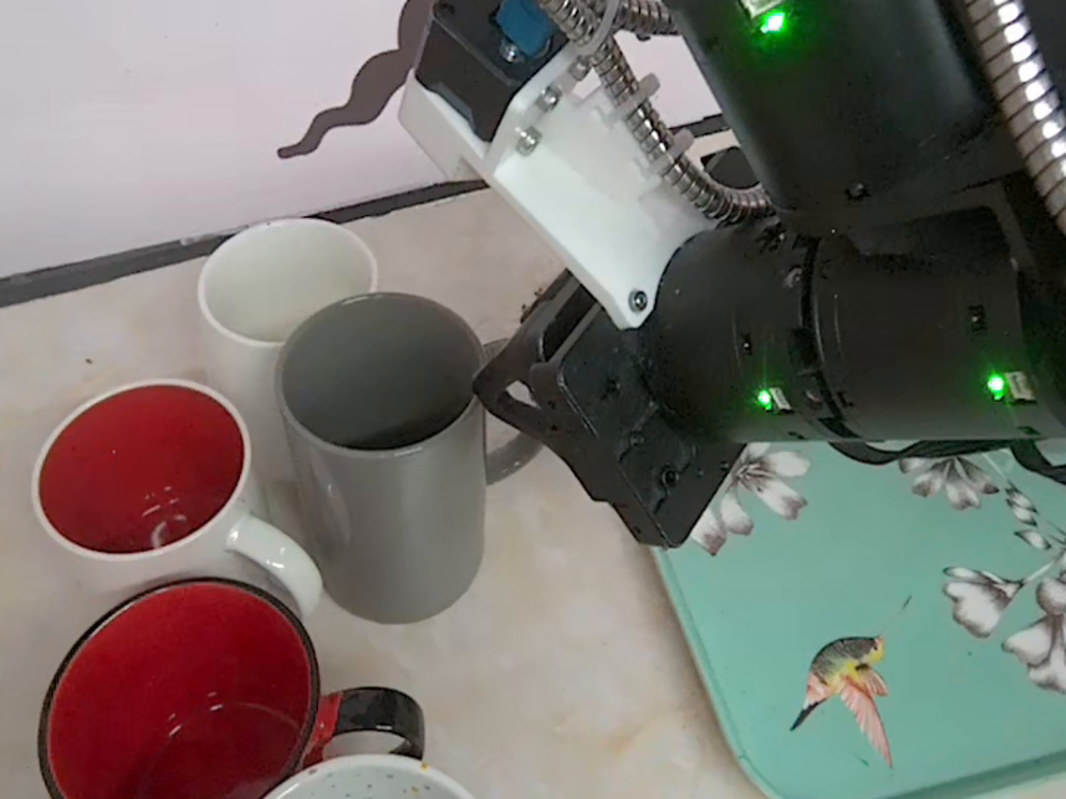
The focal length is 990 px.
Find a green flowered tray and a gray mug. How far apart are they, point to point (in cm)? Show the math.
Green flowered tray: at (976, 614), depth ≈ 43.6 cm
Gray mug: at (377, 362), depth ≈ 40.7 cm
Difference across the image ≈ 28.1 cm
Depth difference = 43.6 - 40.7 = 2.9 cm
Total distance = √(difference across the image² + depth difference²) = √(28.1² + 2.9²) = 28.2 cm
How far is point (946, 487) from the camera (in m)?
0.479
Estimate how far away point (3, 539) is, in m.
0.459
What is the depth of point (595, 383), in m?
0.263
